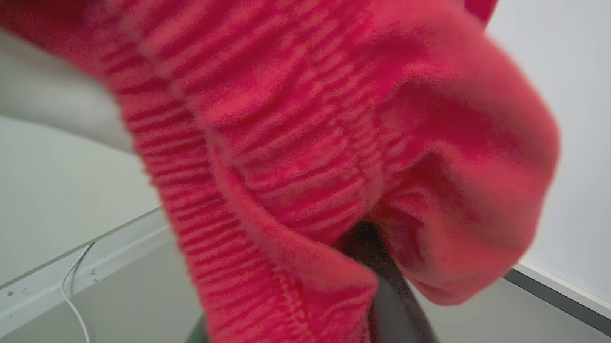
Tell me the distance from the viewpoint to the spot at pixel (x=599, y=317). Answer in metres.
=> 0.500 metres
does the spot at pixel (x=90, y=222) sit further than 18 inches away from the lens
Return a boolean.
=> true
